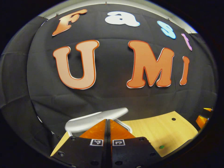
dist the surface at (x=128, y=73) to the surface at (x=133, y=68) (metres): 0.04
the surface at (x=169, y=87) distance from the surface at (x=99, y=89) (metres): 0.53
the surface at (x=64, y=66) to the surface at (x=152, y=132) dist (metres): 0.87
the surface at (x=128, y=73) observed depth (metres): 0.41
